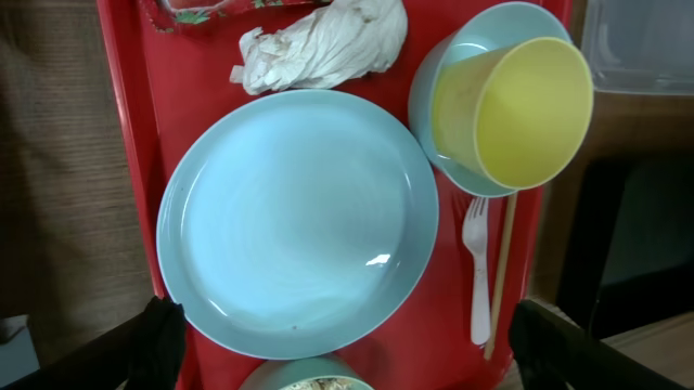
Question: To drag the yellow cup toward the centre of the photo, which way should it be pulled, right or left?
Answer: left

Question: Would turning the camera left swing it away from or toward the yellow cup?
Answer: away from

